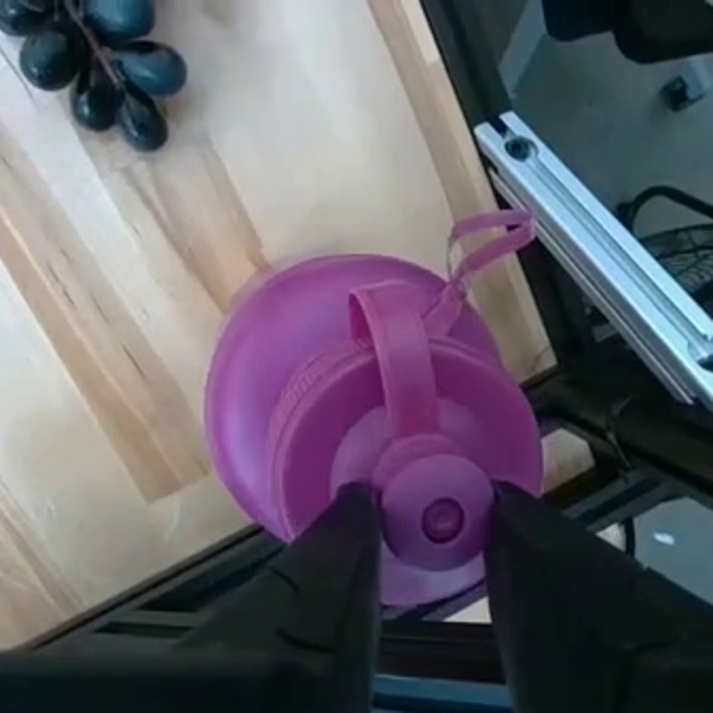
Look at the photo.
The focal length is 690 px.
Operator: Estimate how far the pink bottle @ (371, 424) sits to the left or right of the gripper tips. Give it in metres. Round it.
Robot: 0.01 m left, approximately.
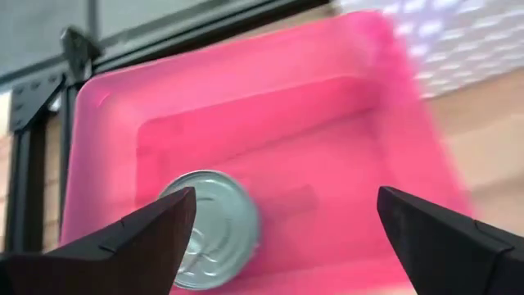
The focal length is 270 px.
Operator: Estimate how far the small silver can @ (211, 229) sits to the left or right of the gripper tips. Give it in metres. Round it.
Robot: 0.05 m left, approximately.
